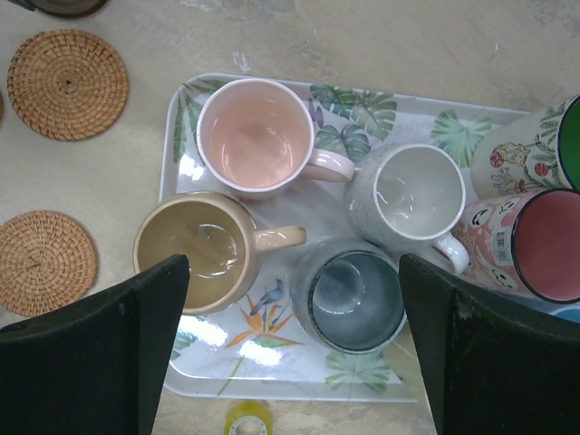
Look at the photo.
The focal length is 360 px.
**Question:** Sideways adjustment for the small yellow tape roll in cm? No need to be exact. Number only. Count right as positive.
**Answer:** -4

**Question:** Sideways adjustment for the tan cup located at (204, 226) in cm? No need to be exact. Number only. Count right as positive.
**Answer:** -8

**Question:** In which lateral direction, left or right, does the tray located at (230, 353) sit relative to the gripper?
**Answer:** left

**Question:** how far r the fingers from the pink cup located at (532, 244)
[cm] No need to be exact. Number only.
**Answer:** 29

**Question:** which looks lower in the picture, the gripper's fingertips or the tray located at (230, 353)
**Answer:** the tray located at (230, 353)

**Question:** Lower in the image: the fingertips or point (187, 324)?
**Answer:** point (187, 324)

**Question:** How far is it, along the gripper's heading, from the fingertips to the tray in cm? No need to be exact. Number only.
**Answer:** 4

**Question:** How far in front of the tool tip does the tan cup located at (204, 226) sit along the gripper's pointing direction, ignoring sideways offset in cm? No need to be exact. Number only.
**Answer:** 12

